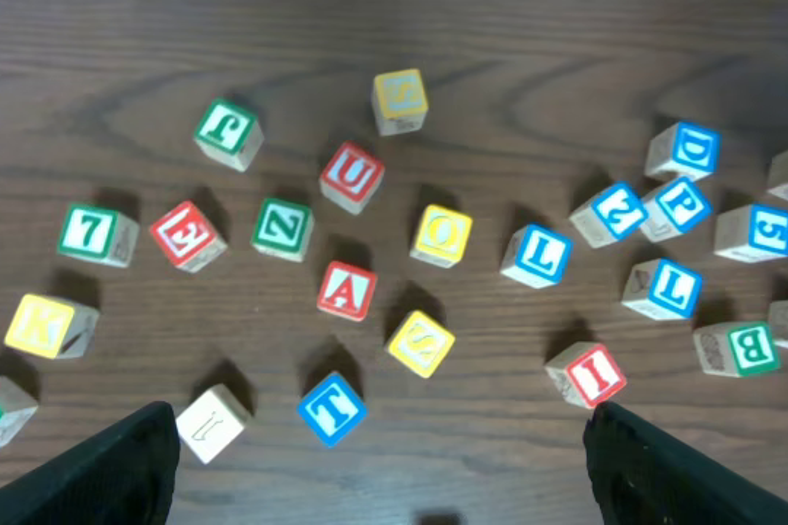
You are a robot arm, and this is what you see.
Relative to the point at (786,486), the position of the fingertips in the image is higher.
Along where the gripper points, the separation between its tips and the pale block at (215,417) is 13 cm.
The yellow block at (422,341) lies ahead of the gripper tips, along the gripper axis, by 16 cm.
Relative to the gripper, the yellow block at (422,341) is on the right.
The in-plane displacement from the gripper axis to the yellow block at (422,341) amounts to 3 cm to the right and 9 cm down.
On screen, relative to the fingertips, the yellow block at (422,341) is higher.
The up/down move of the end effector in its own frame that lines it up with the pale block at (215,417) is 12 cm down.
